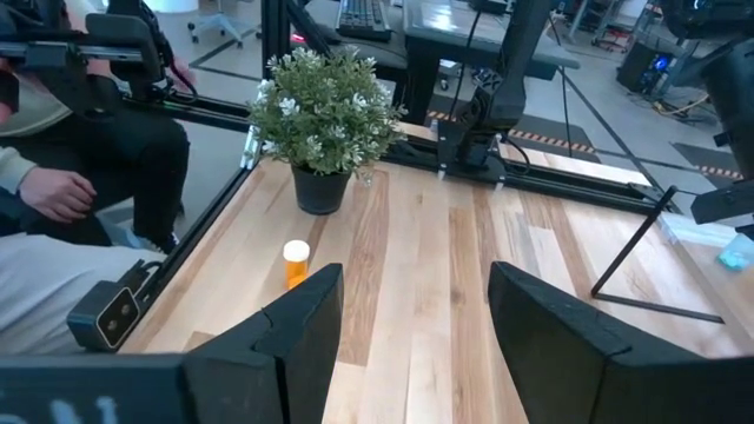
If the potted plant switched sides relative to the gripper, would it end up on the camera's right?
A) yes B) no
A
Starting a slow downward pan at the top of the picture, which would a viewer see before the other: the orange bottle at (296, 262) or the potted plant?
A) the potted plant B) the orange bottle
A
